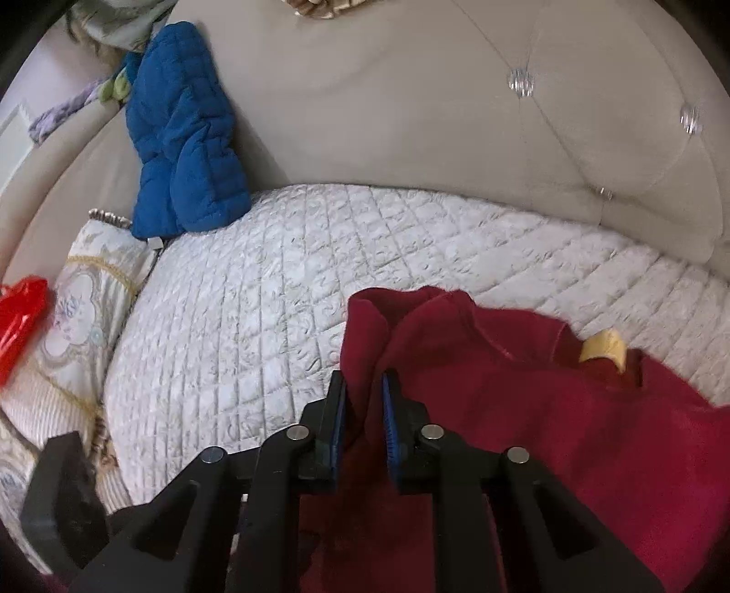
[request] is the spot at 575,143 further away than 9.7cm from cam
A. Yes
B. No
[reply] A
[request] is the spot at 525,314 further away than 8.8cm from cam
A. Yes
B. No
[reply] A
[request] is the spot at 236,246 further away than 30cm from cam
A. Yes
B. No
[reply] A
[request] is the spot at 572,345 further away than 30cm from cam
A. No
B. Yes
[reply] A
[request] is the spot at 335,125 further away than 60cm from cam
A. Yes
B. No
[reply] B
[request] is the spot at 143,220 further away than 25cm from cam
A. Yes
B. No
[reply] A
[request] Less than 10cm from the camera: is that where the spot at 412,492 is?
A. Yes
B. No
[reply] A
